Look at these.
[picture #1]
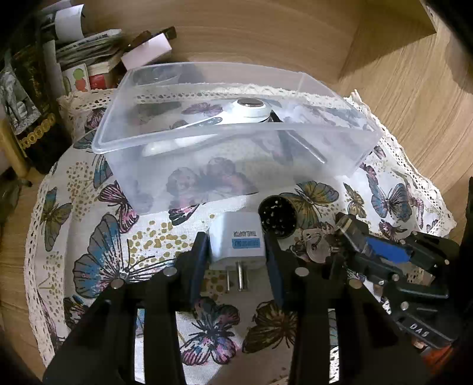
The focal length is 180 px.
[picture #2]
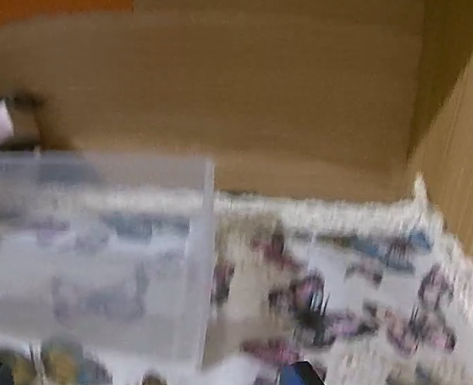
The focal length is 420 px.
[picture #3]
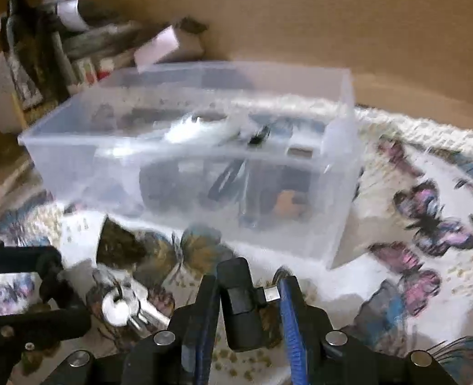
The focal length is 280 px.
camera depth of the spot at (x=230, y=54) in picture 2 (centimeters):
44.1
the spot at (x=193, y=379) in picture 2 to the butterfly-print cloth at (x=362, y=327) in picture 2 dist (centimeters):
12.9
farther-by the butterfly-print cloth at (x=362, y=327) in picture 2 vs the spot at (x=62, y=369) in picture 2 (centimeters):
6.6
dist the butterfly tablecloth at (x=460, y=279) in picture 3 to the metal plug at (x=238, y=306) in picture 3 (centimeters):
15.0
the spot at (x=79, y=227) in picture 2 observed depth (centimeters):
37.4
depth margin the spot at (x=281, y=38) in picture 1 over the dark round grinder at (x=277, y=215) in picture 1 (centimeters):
13.5
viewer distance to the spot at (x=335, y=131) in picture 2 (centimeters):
47.2
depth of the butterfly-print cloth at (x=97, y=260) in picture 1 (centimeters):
9.8
